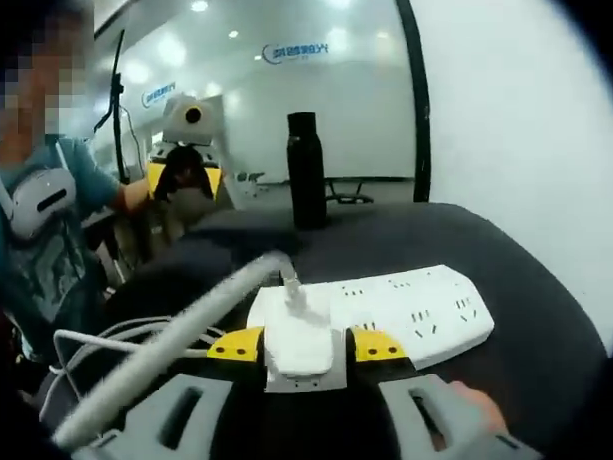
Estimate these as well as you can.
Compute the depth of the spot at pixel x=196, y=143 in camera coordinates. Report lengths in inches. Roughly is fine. The camera is 10 in from the spot at pixel x=196, y=143.
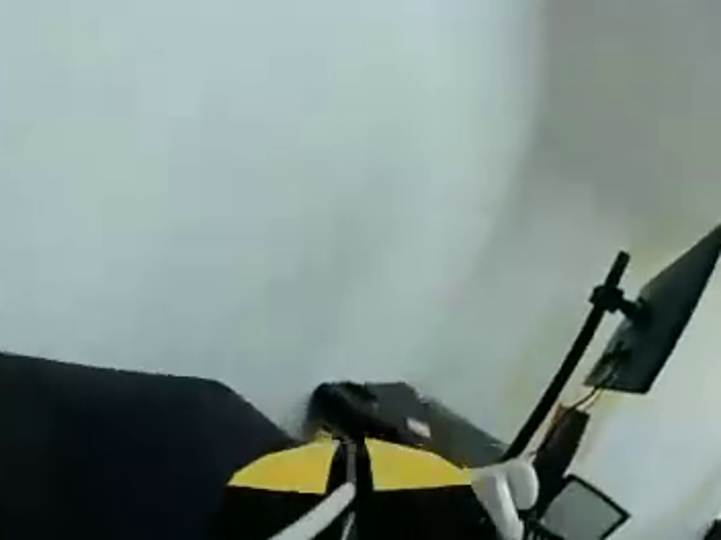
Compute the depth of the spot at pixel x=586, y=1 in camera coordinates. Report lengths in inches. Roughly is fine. The camera is 53 in from the spot at pixel x=586, y=1.
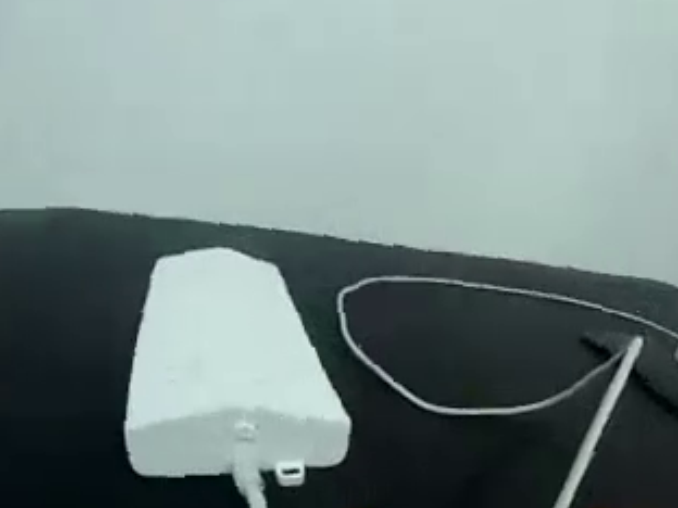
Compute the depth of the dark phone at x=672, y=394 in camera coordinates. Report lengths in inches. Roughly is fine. The camera is 12 in from the dark phone at x=672, y=394.
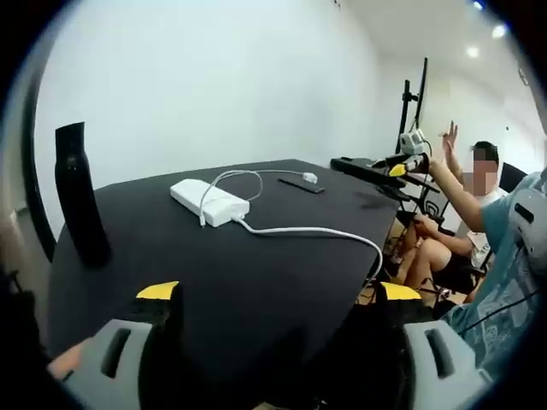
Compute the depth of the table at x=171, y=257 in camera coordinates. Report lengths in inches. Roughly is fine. The camera is 9 in from the table at x=171, y=257.
